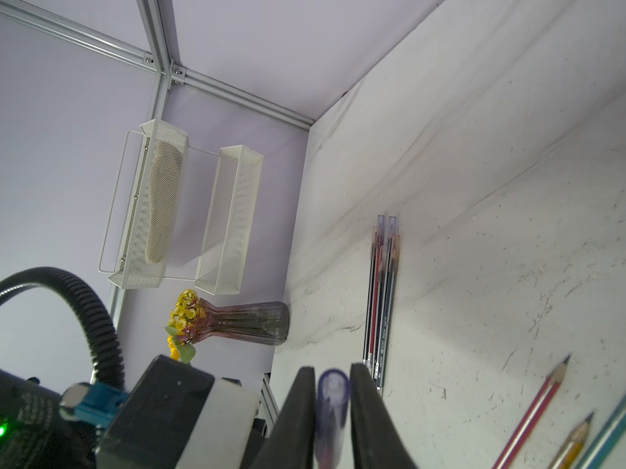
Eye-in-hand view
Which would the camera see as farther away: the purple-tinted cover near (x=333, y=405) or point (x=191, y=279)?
It would be point (x=191, y=279).
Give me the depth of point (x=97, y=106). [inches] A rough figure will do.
Approximately 25 in.
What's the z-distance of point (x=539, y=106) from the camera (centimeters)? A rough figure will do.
The depth is 21 cm.
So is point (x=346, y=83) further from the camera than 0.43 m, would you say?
Yes.
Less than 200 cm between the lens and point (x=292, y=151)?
Yes.
